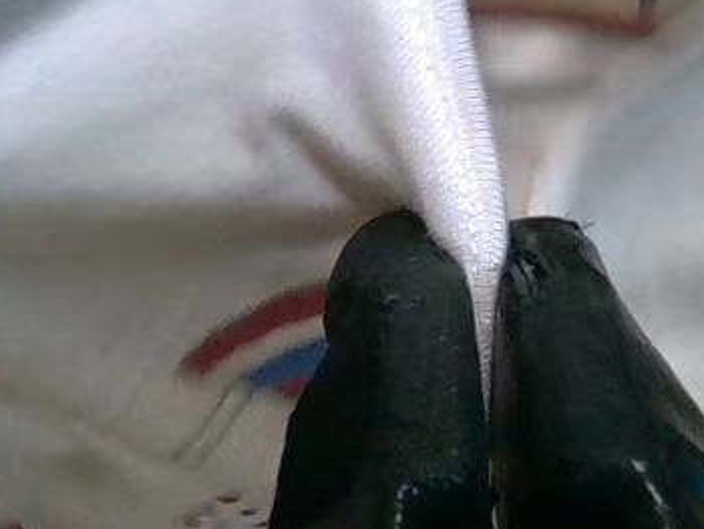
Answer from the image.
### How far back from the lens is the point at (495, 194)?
I'd estimate 8.1 cm.

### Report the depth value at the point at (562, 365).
It's about 6.6 cm away.

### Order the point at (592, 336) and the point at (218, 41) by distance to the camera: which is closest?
The point at (592, 336) is nearer.

